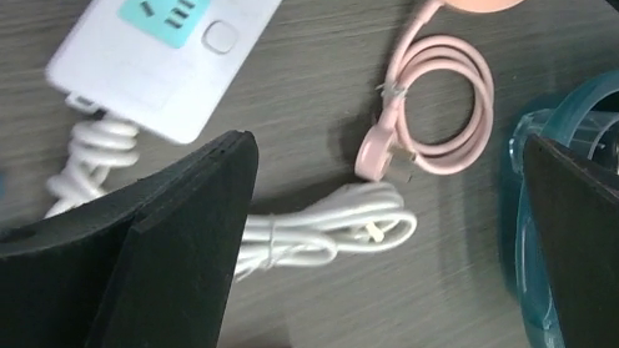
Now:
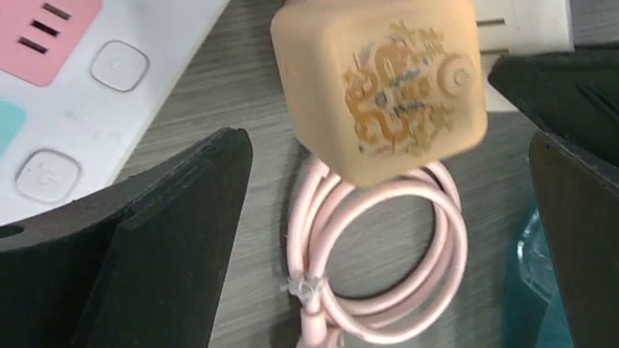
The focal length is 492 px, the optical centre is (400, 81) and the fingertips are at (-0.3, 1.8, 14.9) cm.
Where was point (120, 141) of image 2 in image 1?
[259, 19]
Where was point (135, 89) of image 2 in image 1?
out of view
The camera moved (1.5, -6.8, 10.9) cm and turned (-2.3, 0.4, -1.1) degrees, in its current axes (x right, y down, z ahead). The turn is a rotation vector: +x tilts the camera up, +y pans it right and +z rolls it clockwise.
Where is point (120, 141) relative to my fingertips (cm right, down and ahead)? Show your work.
In image 1: (259, 19)
Lens distortion: small
Without the rotation = (259, 19) rotated by (2.3, -0.4, 1.1) degrees = (256, -4)
Parallax in y = -4 - 141 = -145 px
Pixels from centre = -4 - 81 = -85 px
Depth = (focal length * move down - pixels from centre * move ahead) / parallax = (492 * (-6.8) - (-85) * 10.9) / (-145) = (-3345.6 - (-926.5)) / (-145) = -2419.1 / (-145) = 16.7 cm
Right of the camera = (x - centre x) * depth / focal length = (120 - 400) * 16.7 / 492 = -9.5 cm
Down from the camera = (y - centre y) * depth / focal length = (141 - 81) * 16.7 / 492 = 2.0 cm
From the fingertips = (right, down, depth) - fingertips = (-9.5, 2.0, 16.7) - (-0.3, 1.8, 14.9) = (-9.2, 0.2, 1.8) cm
If I closed now, would that point be between the fingertips? no
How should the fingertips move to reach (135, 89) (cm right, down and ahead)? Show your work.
In image 1: out of view, so can't triangulate
Depth: about 16.7 cm
Right of the camera = (x - centre x) * depth / focal length = (135 - 400) * 16.7 / 492 = -9.0 cm
Down from the camera = (y - centre y) * depth / focal length = (89 - 81) * 16.7 / 492 = 0.3 cm
From the fingertips = (right, down, depth) - fingertips = (-9.0, 0.3, 16.7) - (-0.3, 1.8, 14.9) = (-8.7, -1.5, 1.8) cm
If I closed now, would that point be between the fingertips? no
